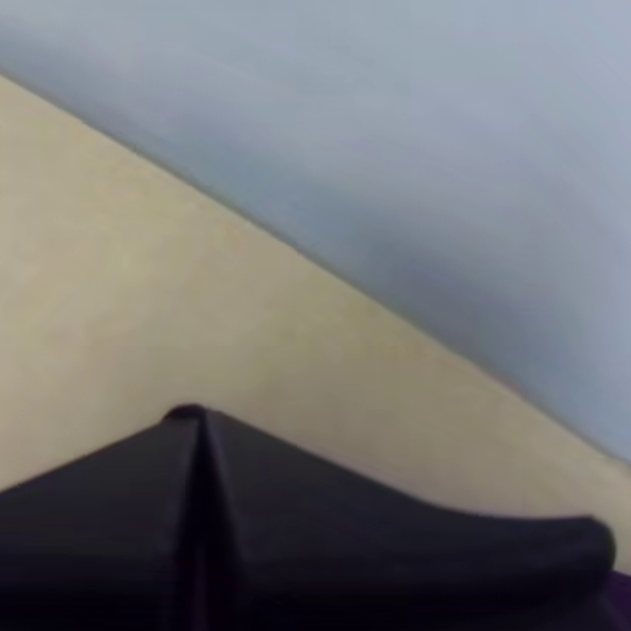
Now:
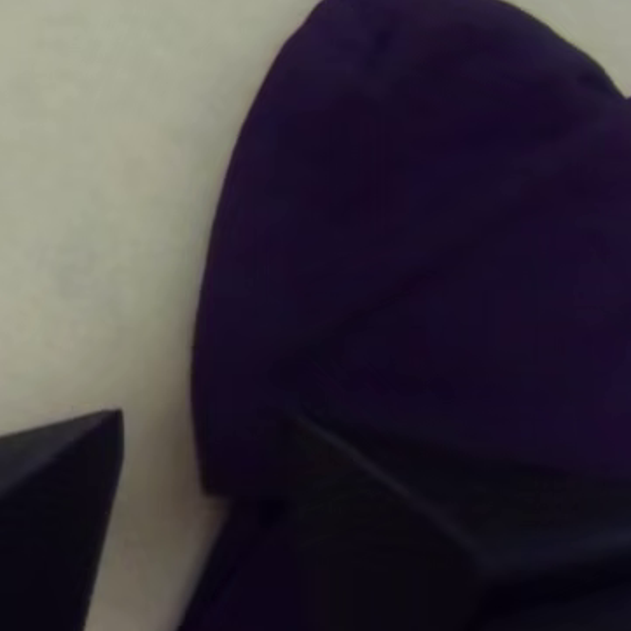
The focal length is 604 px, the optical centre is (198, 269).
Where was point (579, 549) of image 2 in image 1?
on the gripper
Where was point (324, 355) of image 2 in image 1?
out of view
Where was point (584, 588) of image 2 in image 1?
on the gripper
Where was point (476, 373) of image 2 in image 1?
out of view
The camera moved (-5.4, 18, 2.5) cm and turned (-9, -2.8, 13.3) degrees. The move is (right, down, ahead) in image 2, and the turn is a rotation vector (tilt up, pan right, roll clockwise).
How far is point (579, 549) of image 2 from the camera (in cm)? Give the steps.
Same point in image 1: it moves with the camera, so can't triangulate
Depth by eye ~ 3.8 cm
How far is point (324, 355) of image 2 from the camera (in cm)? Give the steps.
Same point in image 1: out of view, so can't triangulate
Depth by eye ~ 13.4 cm
